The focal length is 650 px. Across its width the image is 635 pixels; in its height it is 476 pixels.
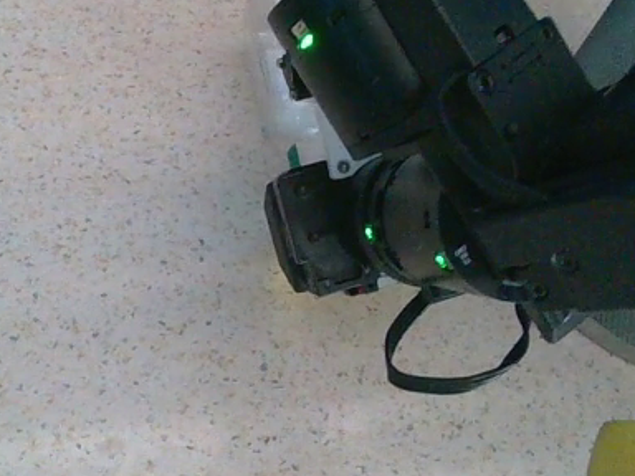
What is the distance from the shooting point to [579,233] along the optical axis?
6.36 inches

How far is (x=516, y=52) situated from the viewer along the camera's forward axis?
0.621ft

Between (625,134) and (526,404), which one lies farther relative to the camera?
(526,404)

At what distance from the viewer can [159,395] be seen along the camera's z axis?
32.9cm

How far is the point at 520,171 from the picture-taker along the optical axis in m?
0.183

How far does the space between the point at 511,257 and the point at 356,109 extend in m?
0.066

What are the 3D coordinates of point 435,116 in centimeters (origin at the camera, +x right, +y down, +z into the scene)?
(3.4, -3.5, 19.0)

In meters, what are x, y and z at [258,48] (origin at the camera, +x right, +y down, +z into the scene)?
(-0.045, -0.143, 0.480)

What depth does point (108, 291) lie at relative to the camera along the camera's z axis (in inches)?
13.79

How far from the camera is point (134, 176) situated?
1.291ft

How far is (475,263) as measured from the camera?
0.206 m

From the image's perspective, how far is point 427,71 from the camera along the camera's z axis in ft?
0.626

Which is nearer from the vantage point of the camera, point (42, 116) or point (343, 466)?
point (343, 466)

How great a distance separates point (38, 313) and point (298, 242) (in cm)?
14.9

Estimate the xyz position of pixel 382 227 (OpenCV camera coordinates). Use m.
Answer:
(0.025, -0.004, 0.258)

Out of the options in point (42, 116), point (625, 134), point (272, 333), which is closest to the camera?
point (625, 134)

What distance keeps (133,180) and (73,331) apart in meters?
0.104

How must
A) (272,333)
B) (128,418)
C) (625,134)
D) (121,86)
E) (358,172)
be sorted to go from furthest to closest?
(121,86) → (272,333) → (128,418) → (358,172) → (625,134)

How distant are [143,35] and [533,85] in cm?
34.4

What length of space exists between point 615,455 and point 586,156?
0.094 metres

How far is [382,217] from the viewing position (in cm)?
25.8

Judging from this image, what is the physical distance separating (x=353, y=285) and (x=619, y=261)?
0.163 m

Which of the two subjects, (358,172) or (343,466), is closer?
(358,172)
